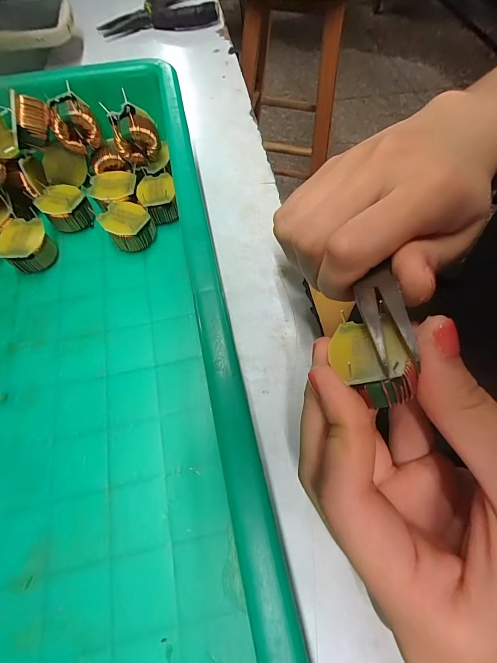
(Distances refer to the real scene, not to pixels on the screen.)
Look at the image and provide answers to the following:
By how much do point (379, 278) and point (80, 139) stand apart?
207 mm

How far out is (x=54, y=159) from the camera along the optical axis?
0.213m

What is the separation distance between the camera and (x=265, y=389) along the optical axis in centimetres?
16.7

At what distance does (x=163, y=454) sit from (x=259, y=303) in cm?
9.8

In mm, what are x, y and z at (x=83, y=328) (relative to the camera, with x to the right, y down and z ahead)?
(-96, -2, 182)

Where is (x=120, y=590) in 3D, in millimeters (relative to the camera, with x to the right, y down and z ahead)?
(-53, 107, 129)

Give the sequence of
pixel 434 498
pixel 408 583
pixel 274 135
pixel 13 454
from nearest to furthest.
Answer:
pixel 408 583 < pixel 434 498 < pixel 13 454 < pixel 274 135

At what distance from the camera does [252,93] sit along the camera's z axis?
84.0 cm

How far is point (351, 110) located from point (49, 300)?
1.801 metres

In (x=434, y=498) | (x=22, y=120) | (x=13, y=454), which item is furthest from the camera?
(x=22, y=120)

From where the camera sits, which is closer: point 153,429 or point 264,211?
point 153,429

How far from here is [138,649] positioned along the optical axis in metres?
0.121

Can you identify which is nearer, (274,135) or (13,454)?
(13,454)

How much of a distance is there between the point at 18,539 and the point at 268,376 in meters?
0.134

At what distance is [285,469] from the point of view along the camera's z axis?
150 mm

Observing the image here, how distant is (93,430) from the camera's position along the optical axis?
0.158 metres

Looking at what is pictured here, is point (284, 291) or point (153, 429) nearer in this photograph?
point (153, 429)

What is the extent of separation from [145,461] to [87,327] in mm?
85

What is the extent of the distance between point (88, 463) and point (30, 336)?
0.083 meters

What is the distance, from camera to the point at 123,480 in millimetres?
147

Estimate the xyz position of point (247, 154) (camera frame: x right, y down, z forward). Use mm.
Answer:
(-1, -142, 250)

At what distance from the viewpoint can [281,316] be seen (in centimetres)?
18.6

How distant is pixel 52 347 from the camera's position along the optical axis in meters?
0.177
